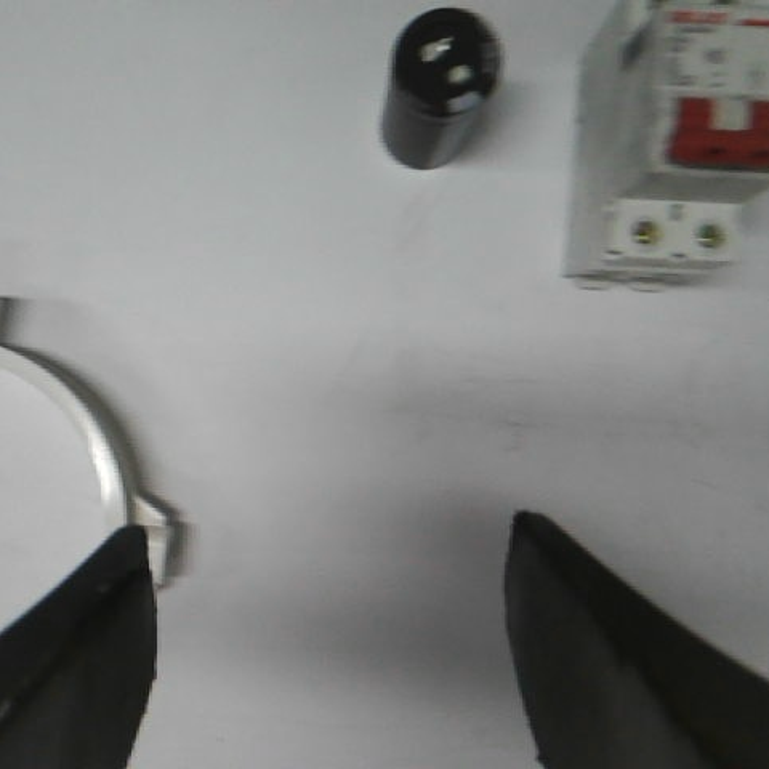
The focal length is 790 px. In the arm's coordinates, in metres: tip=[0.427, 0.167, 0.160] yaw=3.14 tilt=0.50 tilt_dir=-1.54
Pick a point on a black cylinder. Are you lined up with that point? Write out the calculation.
Black cylinder: pixel (447, 60)
Going straight down, the gripper lands at: (351, 527)
Error right in the image ≈ 0.029 m
Error up in the image ≈ 0.125 m
Image right, in the arm's axes = (cos(yaw), sin(yaw)) = (cos(3.14), sin(3.14)) = (-1.000, 0.002)
Image up, in the arm's axes = (-sin(yaw), cos(yaw)) = (-0.002, -1.000)
Move = error right * image right + error up * image up = 0.029 * (-1.000, 0.002) + 0.125 * (-0.002, -1.000) = (-0.029, -0.125) m
Goal = tip + move = (0.427, 0.167) + (-0.029, -0.125) = (0.398, 0.042) m
Length of the move = sqrt((-0.029)^2 + (-0.125)^2) = 0.128 m
Lined up (within 0.02 m)? 0.128 >= 0.02, so no
